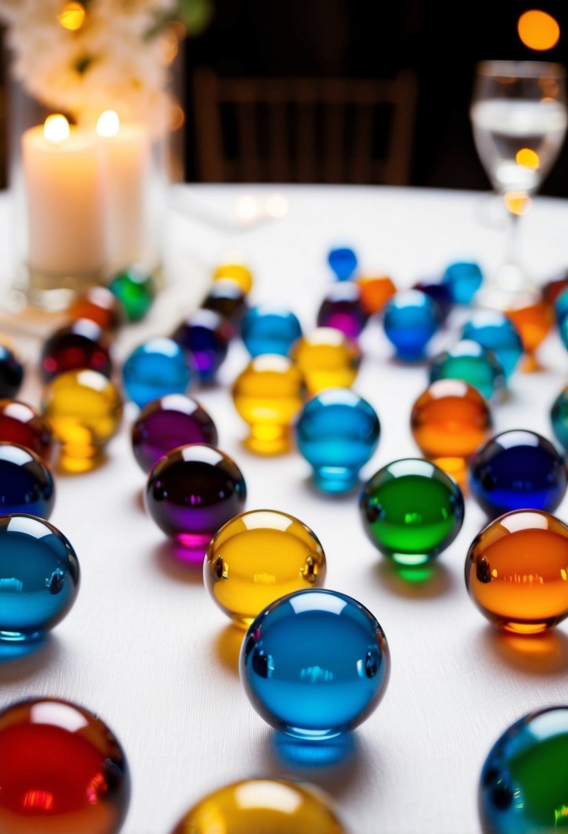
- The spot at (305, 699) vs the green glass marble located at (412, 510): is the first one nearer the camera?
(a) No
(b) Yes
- b
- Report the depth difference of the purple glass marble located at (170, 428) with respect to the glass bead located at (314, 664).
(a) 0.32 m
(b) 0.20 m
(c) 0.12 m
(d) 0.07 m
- c
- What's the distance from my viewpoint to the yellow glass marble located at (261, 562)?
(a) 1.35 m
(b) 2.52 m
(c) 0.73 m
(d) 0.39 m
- d
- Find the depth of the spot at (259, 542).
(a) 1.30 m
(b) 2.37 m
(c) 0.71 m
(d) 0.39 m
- d
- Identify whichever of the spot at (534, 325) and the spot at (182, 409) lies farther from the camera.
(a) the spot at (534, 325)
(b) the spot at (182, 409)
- a
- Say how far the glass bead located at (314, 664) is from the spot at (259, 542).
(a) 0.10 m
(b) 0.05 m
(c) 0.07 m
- b
